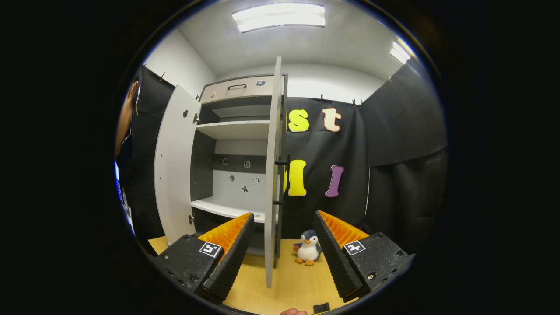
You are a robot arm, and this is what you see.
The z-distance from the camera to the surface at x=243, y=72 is 1224 mm.
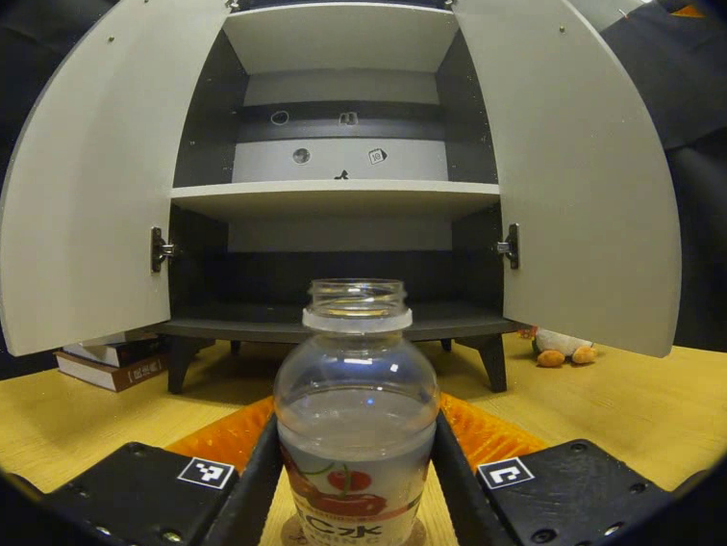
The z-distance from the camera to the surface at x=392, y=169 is 612 mm.
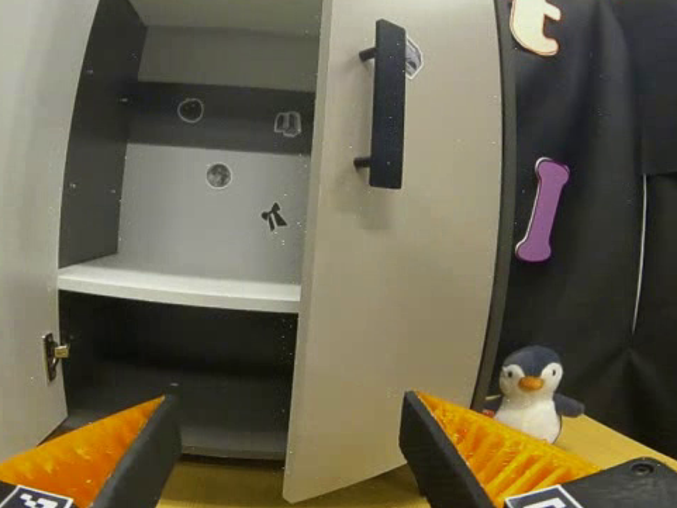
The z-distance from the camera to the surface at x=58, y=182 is 378 mm.
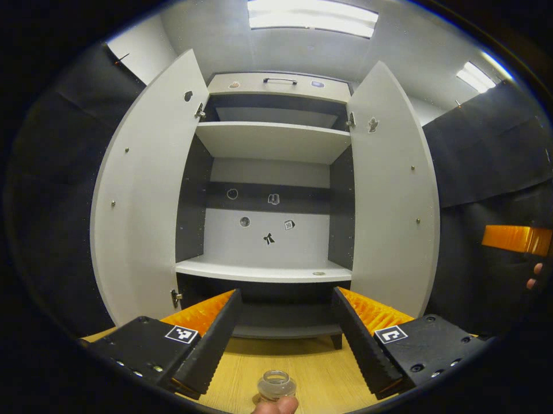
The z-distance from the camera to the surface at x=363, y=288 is 335 mm.
